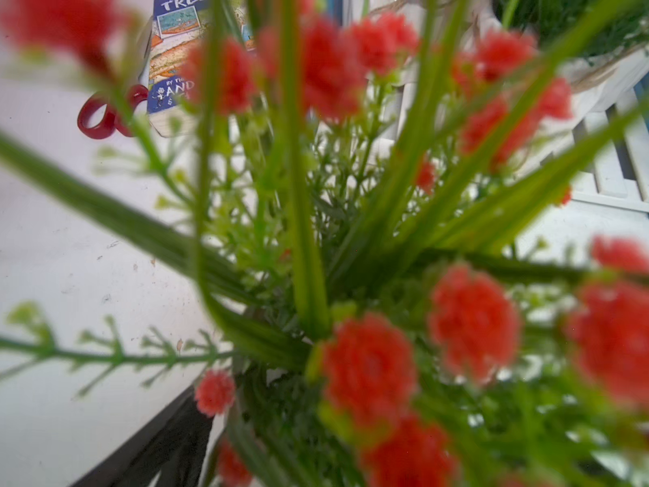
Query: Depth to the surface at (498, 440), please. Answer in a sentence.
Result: From the viewpoint of this photo, the surface at (498, 440) is 5.7 centimeters away.
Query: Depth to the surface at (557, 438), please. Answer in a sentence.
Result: From the viewpoint of this photo, the surface at (557, 438) is 5.6 centimeters away.
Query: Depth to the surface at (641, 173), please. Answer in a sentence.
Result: From the viewpoint of this photo, the surface at (641, 173) is 18.7 centimeters away.
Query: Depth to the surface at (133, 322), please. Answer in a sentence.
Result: From the viewpoint of this photo, the surface at (133, 322) is 18.7 centimeters away.
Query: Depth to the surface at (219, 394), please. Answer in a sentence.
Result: From the viewpoint of this photo, the surface at (219, 394) is 8.1 centimeters away.
